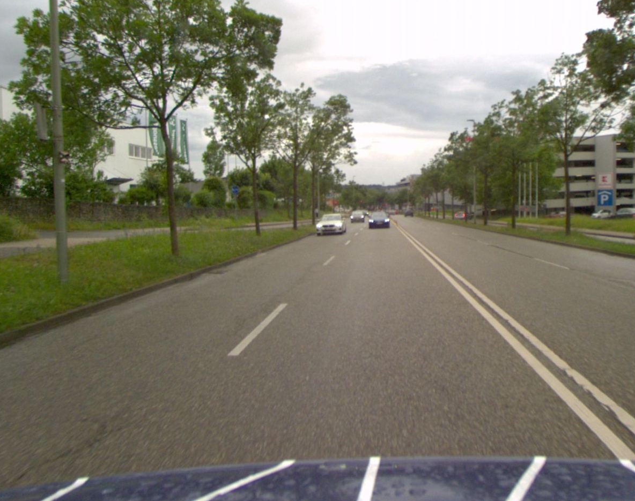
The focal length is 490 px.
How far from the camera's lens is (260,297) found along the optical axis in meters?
10.1

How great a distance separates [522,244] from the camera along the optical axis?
21.8 m

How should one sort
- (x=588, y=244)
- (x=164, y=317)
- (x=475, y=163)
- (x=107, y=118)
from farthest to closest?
(x=475, y=163) → (x=588, y=244) → (x=107, y=118) → (x=164, y=317)

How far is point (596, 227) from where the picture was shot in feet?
115

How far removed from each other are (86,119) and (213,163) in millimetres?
40009

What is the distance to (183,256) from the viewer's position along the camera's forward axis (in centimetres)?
1567

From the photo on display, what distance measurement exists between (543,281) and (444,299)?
340 cm

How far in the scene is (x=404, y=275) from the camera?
474 inches

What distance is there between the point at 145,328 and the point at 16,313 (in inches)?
72.8

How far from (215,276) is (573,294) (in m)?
9.44

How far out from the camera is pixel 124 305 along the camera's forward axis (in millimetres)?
9941

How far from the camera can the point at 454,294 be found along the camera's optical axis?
908 centimetres

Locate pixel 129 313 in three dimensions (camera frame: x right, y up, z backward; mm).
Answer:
(-3281, -1085, -9361)

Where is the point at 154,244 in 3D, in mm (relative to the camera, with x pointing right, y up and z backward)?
(-5222, 269, -16936)

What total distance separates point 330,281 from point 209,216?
32.8m

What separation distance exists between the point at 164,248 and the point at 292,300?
8.02 metres

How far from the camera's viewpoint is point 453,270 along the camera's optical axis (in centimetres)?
1251

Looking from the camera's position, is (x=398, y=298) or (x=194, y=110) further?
(x=194, y=110)

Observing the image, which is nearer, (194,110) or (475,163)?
(194,110)

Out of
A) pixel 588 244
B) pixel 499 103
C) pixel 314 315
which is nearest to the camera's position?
pixel 314 315

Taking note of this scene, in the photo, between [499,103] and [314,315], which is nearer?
[314,315]

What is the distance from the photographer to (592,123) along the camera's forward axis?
2164 centimetres

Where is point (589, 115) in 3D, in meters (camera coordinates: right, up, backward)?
(14.21, 7.00, -23.38)
